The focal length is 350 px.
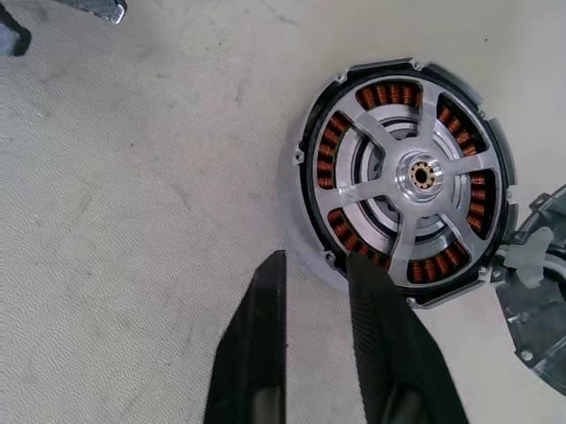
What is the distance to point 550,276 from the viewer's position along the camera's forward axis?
0.116 metres

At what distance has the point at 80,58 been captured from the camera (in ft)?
0.387

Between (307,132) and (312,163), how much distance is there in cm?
1.1

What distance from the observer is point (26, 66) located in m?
0.113

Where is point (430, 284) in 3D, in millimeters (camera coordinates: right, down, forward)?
(52, 25, 118)

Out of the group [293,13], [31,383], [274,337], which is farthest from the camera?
[293,13]

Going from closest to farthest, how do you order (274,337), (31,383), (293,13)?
1. (274,337)
2. (31,383)
3. (293,13)

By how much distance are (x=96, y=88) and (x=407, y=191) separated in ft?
0.365

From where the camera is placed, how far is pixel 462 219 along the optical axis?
4.73 inches

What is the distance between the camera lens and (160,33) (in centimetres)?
12.8

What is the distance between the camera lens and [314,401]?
0.121 metres

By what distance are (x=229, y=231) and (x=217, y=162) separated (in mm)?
26

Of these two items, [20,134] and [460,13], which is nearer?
[20,134]

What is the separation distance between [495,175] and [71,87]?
0.496 ft

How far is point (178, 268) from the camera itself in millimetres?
118

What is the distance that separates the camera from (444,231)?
4.77 inches

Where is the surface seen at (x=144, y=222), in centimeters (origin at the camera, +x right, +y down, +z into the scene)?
(-4.5, 0.4, 11.7)

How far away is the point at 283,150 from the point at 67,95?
76 millimetres

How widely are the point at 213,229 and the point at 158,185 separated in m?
0.024

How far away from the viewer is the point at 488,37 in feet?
0.585

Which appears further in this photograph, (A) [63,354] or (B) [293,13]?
(B) [293,13]

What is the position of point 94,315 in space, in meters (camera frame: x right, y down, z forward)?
(-0.058, 0.033, 0.108)
